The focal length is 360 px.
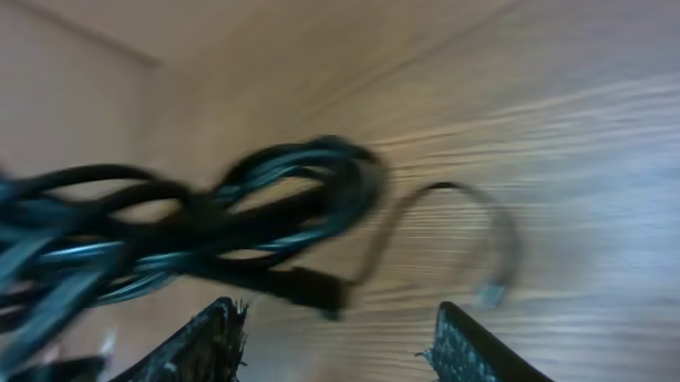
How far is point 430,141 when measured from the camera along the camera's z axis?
38.5 centimetres

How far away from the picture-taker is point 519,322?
0.30m

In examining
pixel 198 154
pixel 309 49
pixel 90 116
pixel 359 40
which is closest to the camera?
pixel 359 40

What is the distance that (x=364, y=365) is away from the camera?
39.4 centimetres

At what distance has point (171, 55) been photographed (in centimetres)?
95.7

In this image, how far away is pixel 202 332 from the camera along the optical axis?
7.3 cm

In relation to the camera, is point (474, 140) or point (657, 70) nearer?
point (657, 70)

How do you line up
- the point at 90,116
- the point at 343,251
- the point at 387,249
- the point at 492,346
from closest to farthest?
the point at 492,346, the point at 387,249, the point at 343,251, the point at 90,116

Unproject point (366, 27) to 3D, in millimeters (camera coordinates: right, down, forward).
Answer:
(35, -221, 481)

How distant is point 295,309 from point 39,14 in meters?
0.93

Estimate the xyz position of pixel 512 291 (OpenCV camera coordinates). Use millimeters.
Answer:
(148, 86, 307)

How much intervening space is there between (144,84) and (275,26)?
0.58 m

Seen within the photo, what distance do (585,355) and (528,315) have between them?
1.77 inches

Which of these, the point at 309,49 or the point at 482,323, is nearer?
the point at 482,323

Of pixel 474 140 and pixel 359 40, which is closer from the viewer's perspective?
pixel 474 140

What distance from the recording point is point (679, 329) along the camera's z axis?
0.775 feet

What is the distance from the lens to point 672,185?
249mm

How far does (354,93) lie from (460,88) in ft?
0.48

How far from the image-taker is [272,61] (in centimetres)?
61.8

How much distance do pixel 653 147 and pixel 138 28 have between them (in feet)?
3.26

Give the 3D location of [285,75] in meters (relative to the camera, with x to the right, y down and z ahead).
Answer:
(-0.089, -0.189, 0.587)

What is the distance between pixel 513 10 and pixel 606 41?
3.67 inches

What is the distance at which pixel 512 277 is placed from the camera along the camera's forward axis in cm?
30.9
